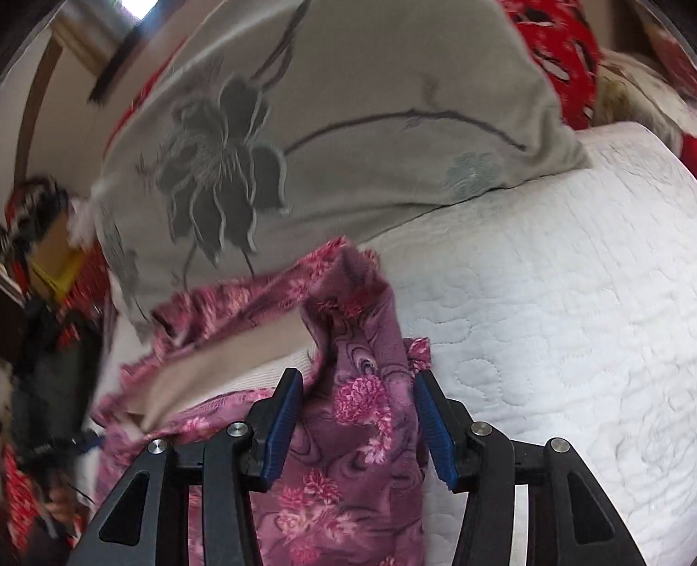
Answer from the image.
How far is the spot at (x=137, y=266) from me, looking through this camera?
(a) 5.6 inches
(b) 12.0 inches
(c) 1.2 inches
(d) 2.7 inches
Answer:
(b) 12.0 inches
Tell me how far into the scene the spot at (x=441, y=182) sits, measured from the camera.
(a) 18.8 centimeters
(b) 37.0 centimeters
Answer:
(a) 18.8 centimeters
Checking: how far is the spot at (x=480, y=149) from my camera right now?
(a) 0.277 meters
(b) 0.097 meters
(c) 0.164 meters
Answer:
(c) 0.164 meters
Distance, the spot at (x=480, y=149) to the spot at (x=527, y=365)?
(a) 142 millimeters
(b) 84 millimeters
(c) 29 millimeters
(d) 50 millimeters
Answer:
(a) 142 millimeters
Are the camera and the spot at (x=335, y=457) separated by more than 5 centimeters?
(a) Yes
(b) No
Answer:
(a) Yes
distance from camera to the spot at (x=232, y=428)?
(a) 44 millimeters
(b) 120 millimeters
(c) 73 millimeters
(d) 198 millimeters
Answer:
(c) 73 millimeters
